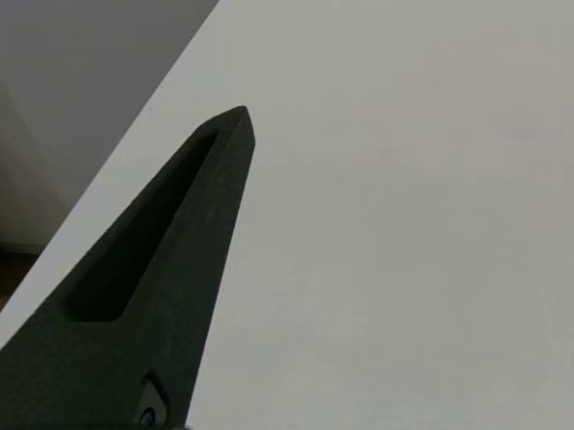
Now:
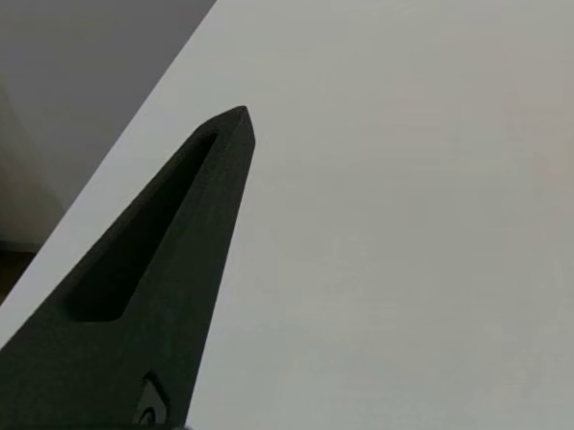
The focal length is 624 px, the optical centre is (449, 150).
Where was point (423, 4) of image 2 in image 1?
[424, 4]
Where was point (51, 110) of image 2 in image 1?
[54, 112]
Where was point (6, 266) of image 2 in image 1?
[9, 268]
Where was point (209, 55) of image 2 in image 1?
[210, 56]
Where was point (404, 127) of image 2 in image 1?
[405, 127]
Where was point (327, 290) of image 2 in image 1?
[329, 291]
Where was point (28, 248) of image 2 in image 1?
[31, 250]
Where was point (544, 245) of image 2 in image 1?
[546, 245]
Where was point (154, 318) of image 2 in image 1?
on the gripper
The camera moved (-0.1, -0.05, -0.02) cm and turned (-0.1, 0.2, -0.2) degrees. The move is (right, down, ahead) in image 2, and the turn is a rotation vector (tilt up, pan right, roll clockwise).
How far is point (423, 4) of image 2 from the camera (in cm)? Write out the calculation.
Match in image 1: (424, 4)
Lens distortion: small
With the camera's turn undone = (424, 4) rotated by (0.1, -0.2, 0.2) degrees = (422, 3)
Parallax in x = 422 − 423 = -1 px, too small to triangulate
Depth by eye ≈ 62.6 cm
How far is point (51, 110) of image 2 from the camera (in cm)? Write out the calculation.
Match in image 1: (54, 112)
Lens distortion: small
With the camera's turn undone = (54, 112) rotated by (0.1, -0.2, 0.2) degrees = (51, 109)
Parallax in y = 109 − 110 = -1 px, too small to triangulate
Depth by eye ≈ 92.1 cm
